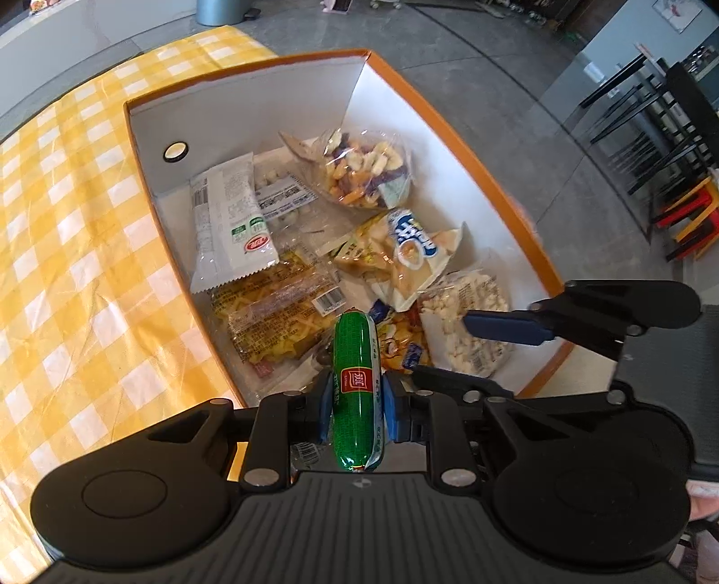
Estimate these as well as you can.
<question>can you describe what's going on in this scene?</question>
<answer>a black gripper is holding a shiny green wrapped item above an open container full of packaged snacks. the container is next to a yellow and white checkered cloth, and there's a grey tiled floor with some chairs in the background.</answer>
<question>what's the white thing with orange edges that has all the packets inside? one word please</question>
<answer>box</answer>
<question>What's the camera depth reading for the surface at (198, 166)?</question>
<answer>Around 22.0 cm.</answer>
<question>Quick one: depth of the green sausage stick at (356, 378)?</question>
<answer>Around 13.8 cm.</answer>
<question>Could you estimate how far the surface at (535, 176) is from the camera?</question>
<answer>Around 112.2 cm.</answer>
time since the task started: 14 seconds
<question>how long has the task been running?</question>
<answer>the task has been running for 14 seconds.</answer>
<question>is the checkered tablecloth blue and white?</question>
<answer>no, it's yellow and white</answer>
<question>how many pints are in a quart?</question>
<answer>two pints</answer>
